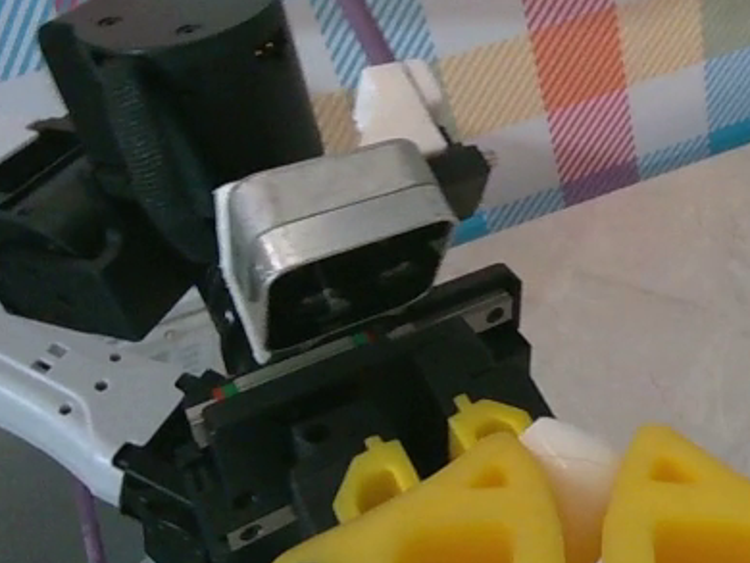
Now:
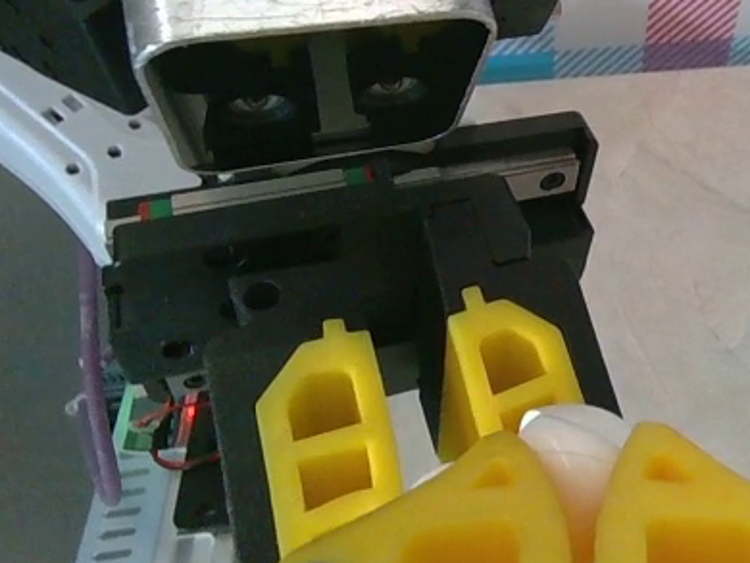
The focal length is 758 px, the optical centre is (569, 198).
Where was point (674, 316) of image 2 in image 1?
[639, 411]
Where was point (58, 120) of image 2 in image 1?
[46, 369]
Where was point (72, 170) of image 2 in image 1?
[65, 410]
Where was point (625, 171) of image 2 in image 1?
[567, 297]
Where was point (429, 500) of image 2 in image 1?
on the gripper
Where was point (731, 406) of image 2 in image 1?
hidden
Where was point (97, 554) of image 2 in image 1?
out of view
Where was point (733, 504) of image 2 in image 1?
on the gripper
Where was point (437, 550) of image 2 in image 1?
on the gripper
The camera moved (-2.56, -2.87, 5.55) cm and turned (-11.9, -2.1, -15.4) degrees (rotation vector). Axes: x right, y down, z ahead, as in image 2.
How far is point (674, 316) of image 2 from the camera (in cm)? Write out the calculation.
Same point in image 1: (639, 411)
Lens distortion: small
Without the rotation = (639, 411) rotated by (11.9, 2.1, 15.4) degrees = (627, 264)
Disparity in y = 264 - 316 = -52 px
Pixels from centre = 264 - 198 = 66 px
Depth = (focal length * move down - pixels from centre * move ahead) / disparity = (758 * (-2.87) - 66 * 5.55) / (-52) = (-2175.46 - 366.3) / (-52) = -2541.76 / (-52) = 48.9 cm
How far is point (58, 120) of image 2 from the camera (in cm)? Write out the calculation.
Same point in image 1: (46, 369)
Lens distortion: too large to triangulate
Estimated depth ~ 34.1 cm
